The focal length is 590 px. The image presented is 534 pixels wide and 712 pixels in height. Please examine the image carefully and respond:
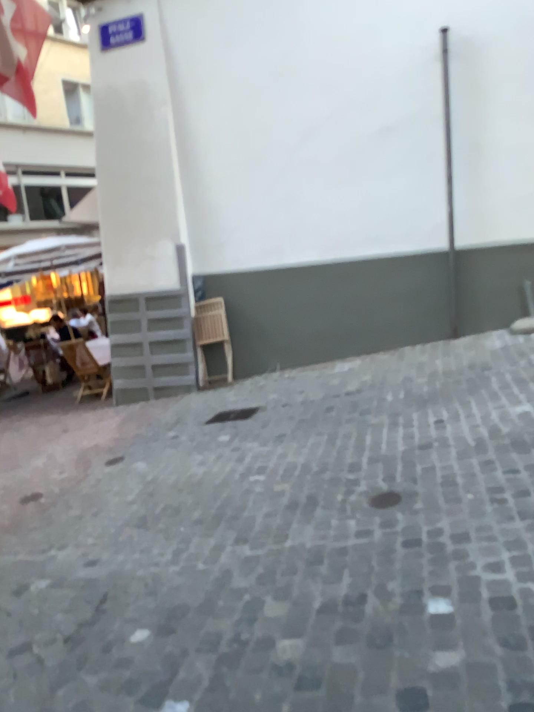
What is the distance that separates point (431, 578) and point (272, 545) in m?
0.84

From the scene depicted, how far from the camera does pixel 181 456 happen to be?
4.70 meters

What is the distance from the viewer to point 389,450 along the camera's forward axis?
3.72 metres

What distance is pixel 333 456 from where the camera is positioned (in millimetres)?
3895

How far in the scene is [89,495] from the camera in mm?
4297

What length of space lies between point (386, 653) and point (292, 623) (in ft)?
1.37

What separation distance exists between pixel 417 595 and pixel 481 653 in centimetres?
39

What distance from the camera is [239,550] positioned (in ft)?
9.55

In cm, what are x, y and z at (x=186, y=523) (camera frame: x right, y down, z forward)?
(-46, 101, 339)

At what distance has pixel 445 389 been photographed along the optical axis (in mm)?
4590

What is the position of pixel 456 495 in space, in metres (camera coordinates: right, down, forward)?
(0.94, 0.73, 2.91)

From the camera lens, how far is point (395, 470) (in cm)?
340

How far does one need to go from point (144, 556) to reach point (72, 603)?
0.43 meters

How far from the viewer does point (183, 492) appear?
3885 mm

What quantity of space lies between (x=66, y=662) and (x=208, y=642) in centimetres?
58

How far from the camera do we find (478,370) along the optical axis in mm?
4797

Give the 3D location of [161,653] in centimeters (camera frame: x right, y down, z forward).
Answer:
(-40, 116, 224)
